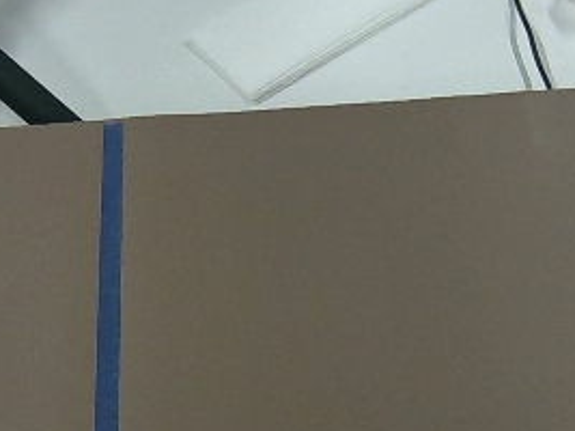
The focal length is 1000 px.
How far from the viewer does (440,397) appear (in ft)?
1.38

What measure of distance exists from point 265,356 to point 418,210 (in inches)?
4.17

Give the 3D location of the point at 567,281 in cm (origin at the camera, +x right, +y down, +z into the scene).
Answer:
(12.8, 3.0, 45.2)

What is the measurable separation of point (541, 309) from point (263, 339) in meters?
0.13

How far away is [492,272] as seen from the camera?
0.46 meters

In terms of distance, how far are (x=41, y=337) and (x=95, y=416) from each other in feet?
0.16

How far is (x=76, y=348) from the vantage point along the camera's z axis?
441 millimetres

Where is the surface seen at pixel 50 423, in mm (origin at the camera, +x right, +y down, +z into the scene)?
(-99, 87, 420)

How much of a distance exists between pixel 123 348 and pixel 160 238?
59 mm

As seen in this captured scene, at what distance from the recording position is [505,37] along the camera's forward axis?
0.69 metres

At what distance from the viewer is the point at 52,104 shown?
62.2 centimetres

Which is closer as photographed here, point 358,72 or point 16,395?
point 16,395

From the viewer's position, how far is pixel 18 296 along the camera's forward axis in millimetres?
458

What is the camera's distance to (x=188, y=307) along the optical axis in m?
0.45

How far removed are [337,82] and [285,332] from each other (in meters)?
0.27

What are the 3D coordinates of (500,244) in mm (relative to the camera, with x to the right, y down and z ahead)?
(100, 14, 465)

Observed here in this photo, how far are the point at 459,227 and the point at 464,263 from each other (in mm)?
21

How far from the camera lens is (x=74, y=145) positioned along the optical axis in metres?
0.51

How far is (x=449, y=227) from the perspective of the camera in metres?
0.47

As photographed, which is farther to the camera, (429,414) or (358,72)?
(358,72)
